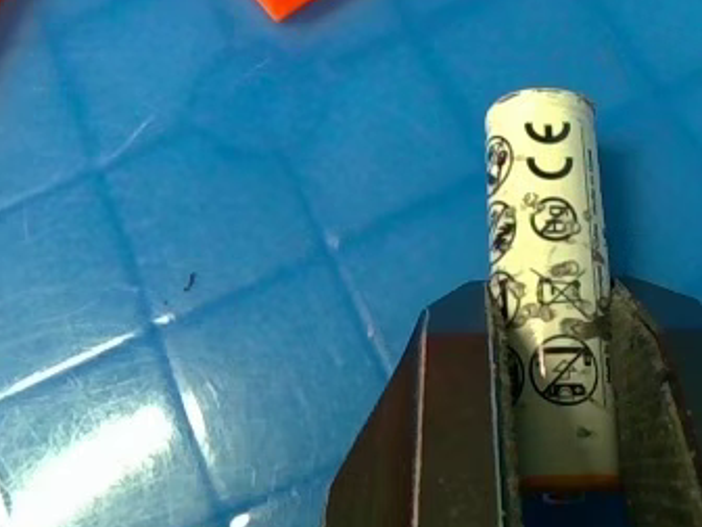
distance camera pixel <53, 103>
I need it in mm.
127 millimeters
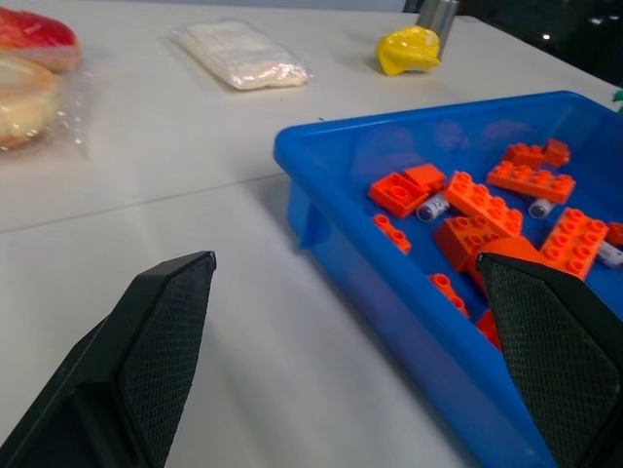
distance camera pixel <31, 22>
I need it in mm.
297 millimeters
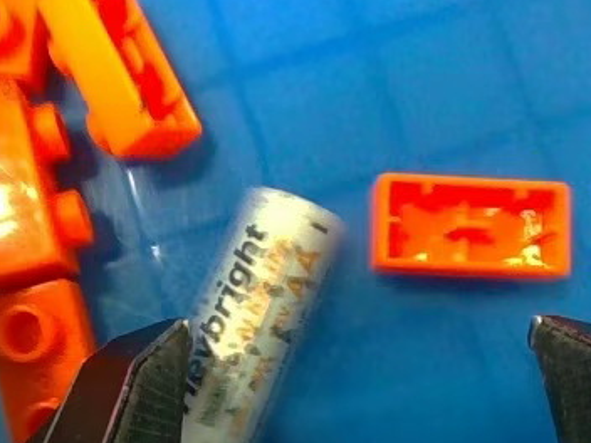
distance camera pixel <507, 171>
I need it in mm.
134 millimeters
